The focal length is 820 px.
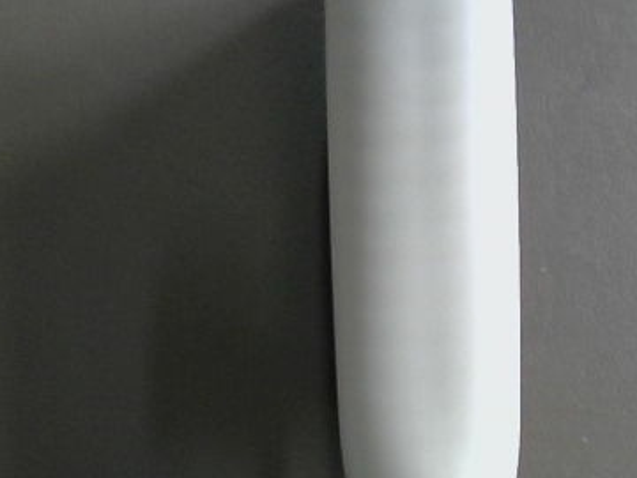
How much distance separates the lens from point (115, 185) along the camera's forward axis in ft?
0.780

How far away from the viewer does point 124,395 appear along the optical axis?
23.5 cm

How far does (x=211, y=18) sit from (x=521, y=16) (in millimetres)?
85

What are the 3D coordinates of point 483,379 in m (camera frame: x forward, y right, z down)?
(0.171, 0.035, 0.030)

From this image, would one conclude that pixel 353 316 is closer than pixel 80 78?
Yes

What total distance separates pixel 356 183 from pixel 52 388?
117 mm

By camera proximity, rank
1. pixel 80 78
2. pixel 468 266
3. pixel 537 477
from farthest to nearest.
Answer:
1. pixel 80 78
2. pixel 537 477
3. pixel 468 266

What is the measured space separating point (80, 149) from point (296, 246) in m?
0.067

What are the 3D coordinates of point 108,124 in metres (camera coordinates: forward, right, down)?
(0.238, -0.058, -0.032)

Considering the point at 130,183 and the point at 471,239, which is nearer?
the point at 471,239

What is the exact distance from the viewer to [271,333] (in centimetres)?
23.1

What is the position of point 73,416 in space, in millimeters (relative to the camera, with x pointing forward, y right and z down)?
(237, -69, 51)

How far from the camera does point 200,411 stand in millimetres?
233

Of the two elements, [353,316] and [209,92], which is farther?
[209,92]

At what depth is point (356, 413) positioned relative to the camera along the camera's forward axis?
175mm

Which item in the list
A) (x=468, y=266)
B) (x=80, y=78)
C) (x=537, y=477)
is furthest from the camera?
(x=80, y=78)

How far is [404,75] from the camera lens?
17.5 centimetres

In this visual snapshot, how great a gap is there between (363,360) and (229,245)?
0.238 ft

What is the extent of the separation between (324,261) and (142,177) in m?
0.056

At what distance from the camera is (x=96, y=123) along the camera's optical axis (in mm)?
239

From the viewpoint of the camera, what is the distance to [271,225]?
232mm

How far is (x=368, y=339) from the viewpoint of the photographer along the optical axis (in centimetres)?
17.4

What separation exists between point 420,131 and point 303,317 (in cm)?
7.6
